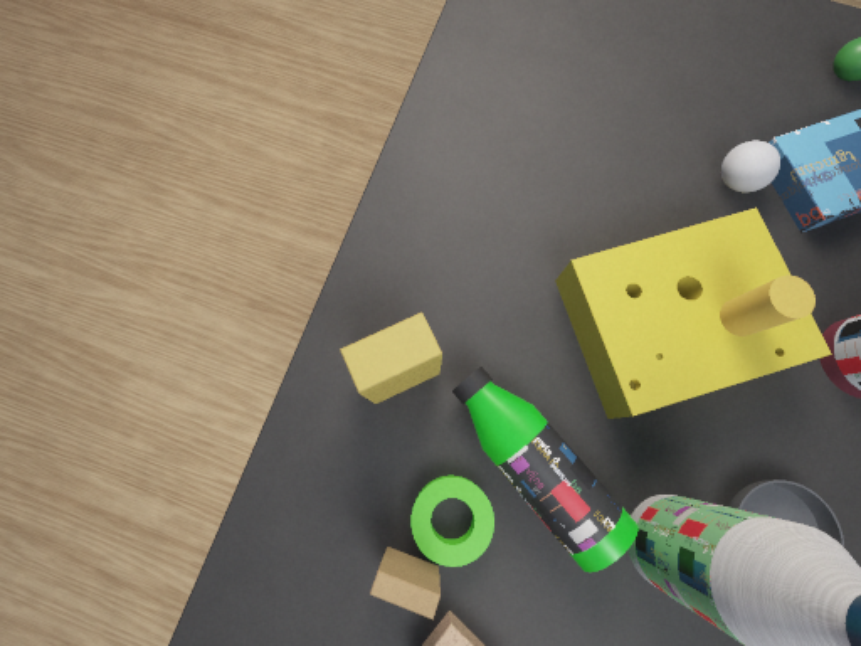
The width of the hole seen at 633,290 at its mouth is 1.2 cm.
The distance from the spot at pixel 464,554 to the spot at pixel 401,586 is 6.5 cm.
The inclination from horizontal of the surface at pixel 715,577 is 90 degrees.
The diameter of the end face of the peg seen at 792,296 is 2.9 cm.
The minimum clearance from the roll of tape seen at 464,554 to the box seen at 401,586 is 0.6 cm.
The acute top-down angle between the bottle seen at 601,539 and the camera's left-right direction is 50 degrees.
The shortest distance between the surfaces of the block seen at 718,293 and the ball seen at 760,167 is 3.6 cm.
